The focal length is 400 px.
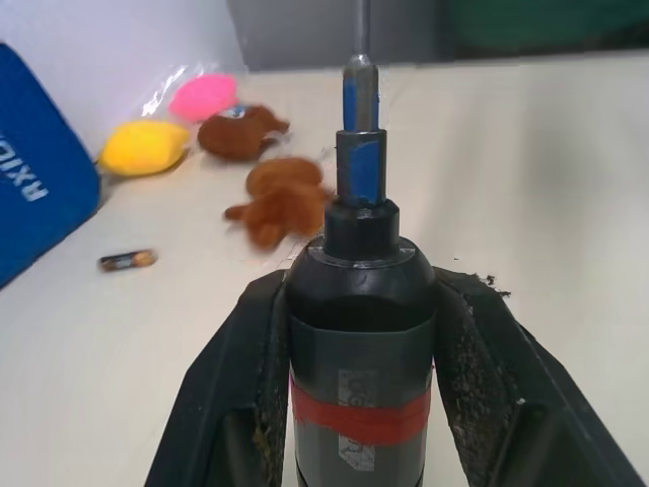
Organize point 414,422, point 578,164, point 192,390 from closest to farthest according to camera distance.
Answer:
point 192,390 → point 414,422 → point 578,164

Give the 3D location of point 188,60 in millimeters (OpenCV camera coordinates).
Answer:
(-251, -342, 742)

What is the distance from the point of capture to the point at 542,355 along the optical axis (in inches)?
2.49

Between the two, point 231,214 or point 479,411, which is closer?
point 479,411

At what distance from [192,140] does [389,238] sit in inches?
21.41

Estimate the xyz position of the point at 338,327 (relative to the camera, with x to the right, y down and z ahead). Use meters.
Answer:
(0.003, 0.016, 0.078)

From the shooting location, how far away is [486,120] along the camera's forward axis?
1.447ft

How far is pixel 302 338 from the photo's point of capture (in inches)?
3.27

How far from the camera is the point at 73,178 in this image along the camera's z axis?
0.437 m

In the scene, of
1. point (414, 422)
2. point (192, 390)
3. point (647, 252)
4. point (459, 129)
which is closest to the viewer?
point (192, 390)

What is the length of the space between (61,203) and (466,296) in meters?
0.472

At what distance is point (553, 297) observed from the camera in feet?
0.825

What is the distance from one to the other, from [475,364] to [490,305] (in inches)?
0.43

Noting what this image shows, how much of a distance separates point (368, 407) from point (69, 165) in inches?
18.31

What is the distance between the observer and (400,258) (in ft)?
0.270

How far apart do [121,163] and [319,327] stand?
50.4cm

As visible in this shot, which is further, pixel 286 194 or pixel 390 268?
pixel 286 194

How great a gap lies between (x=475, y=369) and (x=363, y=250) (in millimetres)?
30

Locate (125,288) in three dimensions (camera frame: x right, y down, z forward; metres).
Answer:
(-0.173, 0.039, 0.348)

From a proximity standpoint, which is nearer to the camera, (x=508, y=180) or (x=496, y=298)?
(x=496, y=298)

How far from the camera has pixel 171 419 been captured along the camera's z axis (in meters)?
0.060

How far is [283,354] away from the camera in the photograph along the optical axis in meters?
0.079

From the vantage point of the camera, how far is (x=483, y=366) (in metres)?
0.065
